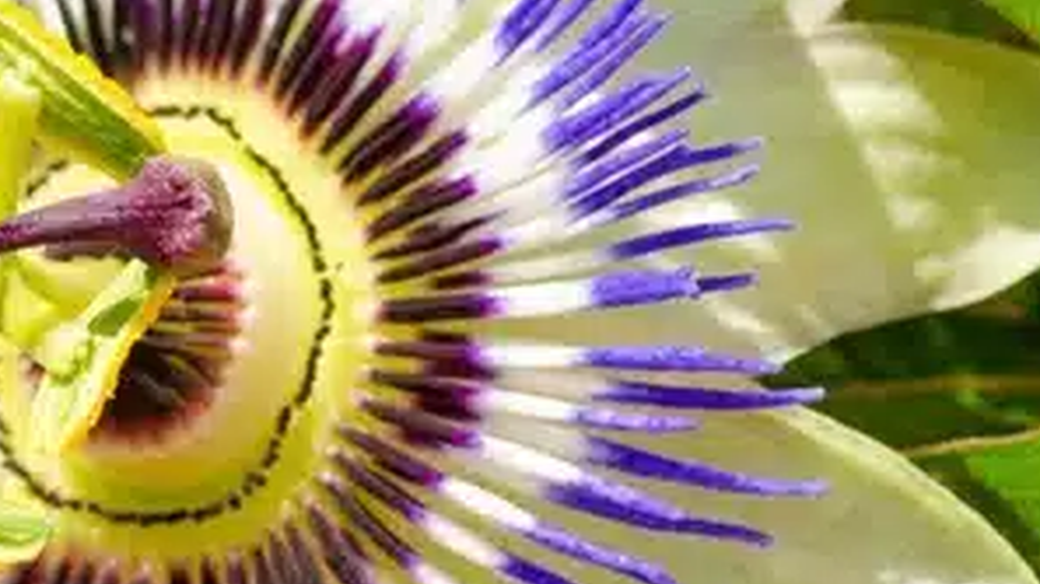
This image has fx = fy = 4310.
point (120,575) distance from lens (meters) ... 0.211
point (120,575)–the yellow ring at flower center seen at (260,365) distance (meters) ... 0.014
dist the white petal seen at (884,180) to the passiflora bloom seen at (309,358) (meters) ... 0.030
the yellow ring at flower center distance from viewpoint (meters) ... 0.205
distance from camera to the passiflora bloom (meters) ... 0.207
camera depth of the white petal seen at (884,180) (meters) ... 0.191
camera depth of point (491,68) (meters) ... 0.197
